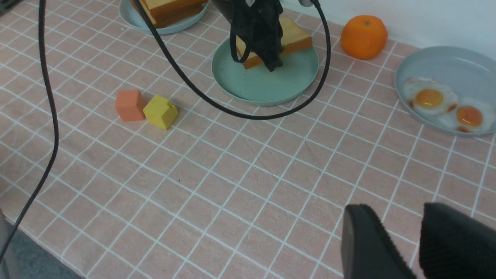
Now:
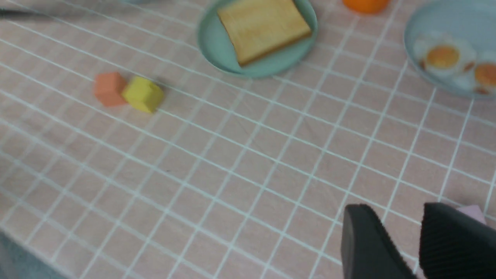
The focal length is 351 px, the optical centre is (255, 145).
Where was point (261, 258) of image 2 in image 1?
[263, 263]
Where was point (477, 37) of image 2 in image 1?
[458, 85]
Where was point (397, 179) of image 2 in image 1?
[389, 201]
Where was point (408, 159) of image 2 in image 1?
[398, 184]
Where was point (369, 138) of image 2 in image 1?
[364, 164]
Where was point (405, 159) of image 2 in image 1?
[396, 184]
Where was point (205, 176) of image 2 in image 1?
[214, 188]
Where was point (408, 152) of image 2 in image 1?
[398, 178]
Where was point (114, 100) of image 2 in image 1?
[132, 116]
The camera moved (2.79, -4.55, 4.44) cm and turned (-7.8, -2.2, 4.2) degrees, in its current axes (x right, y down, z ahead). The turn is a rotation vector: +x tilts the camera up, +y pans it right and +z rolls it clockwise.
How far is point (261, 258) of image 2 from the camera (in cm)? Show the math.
Match in image 1: (263, 263)
Lens distortion: small
Corrected for the turn = (263, 263) rotated by (7.8, 2.2, -4.2) degrees = (283, 211)
Shift in y = 211 - 258 = -47 px
Pixels from centre = 211 - 145 = 66 px
Depth = (focal length × move down - pixels from centre × move ahead) / shift = (351 × (-4.55) - 66 × 4.44) / (-47) = (-1597.05 - 293.04) / (-47) = -1890.09 / (-47) = 40.2 cm
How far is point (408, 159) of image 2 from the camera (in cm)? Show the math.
Match in image 1: (398, 184)
Lens distortion: small
Corrected for the turn = (398, 184) rotated by (7.8, 2.2, -4.2) degrees = (414, 125)
Shift in y = 125 - 159 = -34 px
Pixels from centre = 125 - 145 = -20 px
Depth = (focal length × move down - pixels from centre × move ahead) / shift = (351 × (-4.55) - (-20) × 4.44) / (-34) = (-1597.05 - (-88.8)) / (-34) = -1508.25 / (-34) = 44.4 cm
